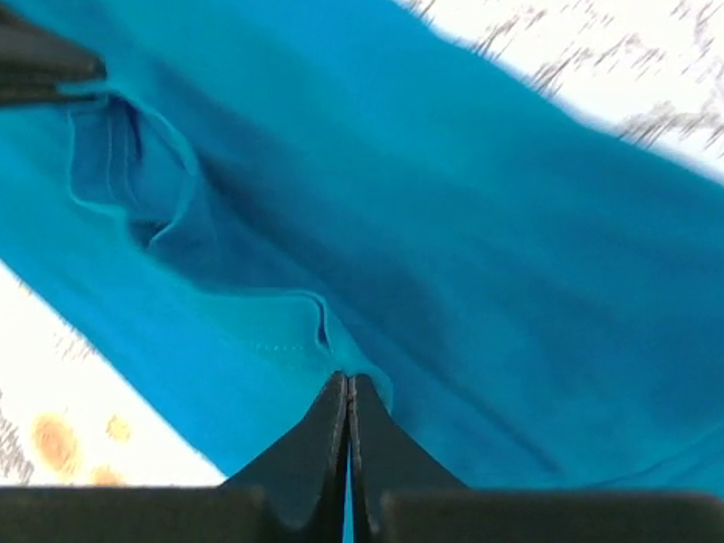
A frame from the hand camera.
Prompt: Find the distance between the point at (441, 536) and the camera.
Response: Looks like 32 mm.

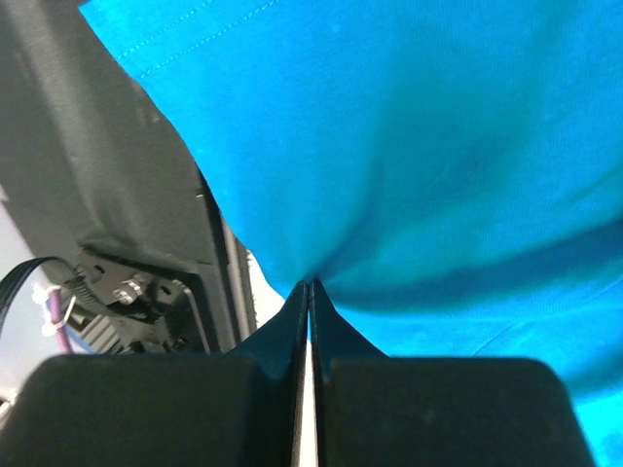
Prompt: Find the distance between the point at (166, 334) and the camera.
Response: Looks like 217 mm.

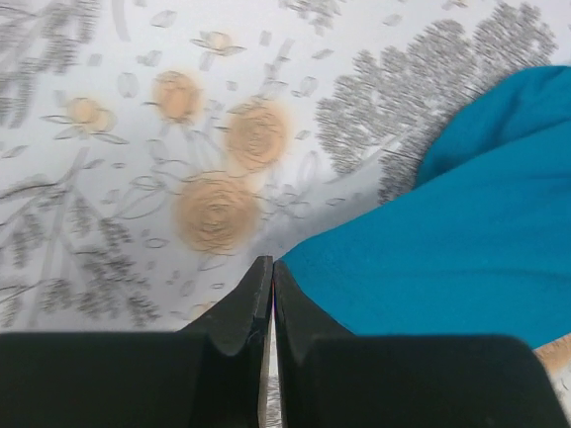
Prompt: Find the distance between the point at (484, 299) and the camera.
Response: Looks like 198 mm.

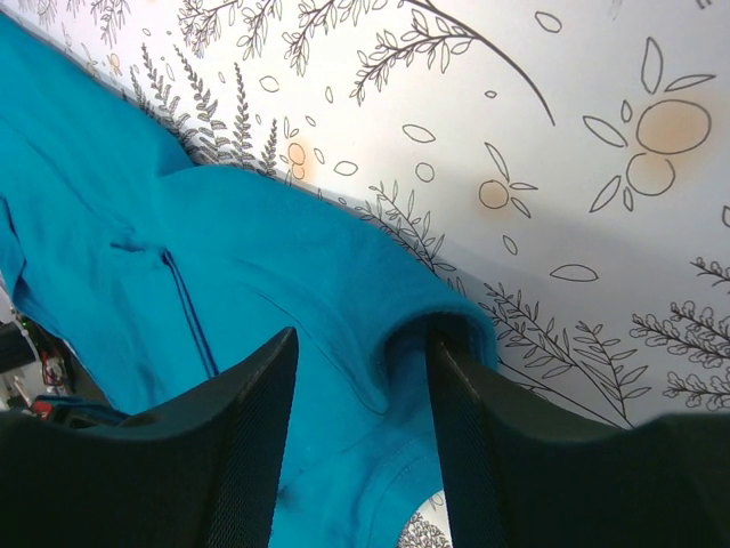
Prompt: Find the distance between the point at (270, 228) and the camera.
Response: Looks like 177 mm.

